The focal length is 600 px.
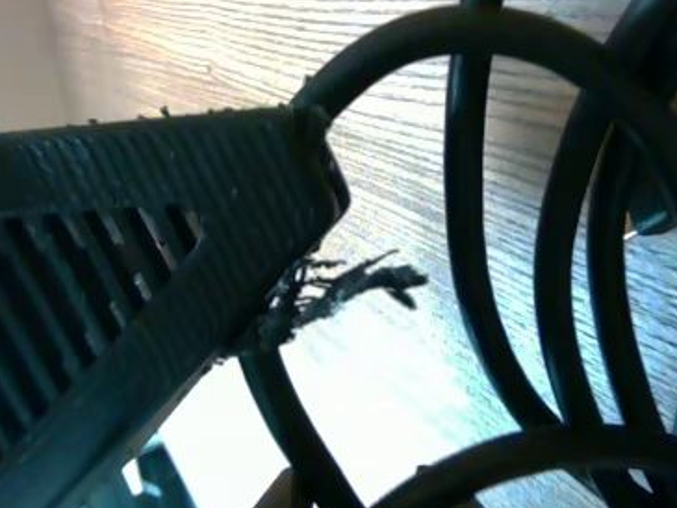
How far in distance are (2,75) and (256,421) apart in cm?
48.8

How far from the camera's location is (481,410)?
0.156 meters

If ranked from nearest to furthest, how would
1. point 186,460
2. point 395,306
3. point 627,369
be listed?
point 627,369 < point 395,306 < point 186,460

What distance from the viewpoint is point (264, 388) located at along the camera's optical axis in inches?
3.21

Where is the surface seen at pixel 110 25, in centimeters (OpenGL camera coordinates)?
(-14.8, 15.0, -40.6)

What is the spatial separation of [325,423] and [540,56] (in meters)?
0.201

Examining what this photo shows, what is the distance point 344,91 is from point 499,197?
68 mm

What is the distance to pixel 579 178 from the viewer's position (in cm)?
8.6

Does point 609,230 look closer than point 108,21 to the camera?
Yes

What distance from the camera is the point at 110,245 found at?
7.3 cm

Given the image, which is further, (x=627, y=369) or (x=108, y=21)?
(x=108, y=21)

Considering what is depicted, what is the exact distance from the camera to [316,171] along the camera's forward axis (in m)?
0.071

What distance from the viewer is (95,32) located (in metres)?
0.451

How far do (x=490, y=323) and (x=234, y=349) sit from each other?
0.175ft

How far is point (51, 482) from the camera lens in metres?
0.074

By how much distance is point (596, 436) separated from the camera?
81 mm

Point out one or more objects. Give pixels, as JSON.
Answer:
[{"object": "black cable", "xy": [336, 481]}]

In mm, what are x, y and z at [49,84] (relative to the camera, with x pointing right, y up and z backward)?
(-299, 176, -645)
